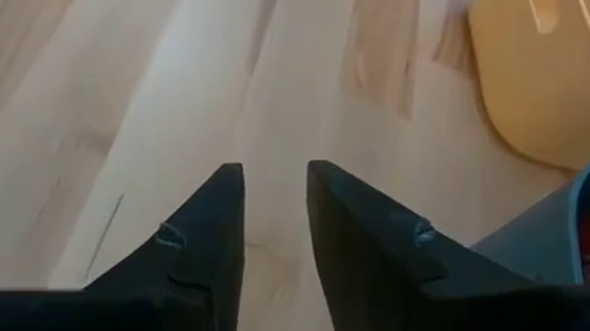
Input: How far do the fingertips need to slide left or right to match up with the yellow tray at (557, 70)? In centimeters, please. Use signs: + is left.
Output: -13.2
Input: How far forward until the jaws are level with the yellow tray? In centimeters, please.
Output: 11.8
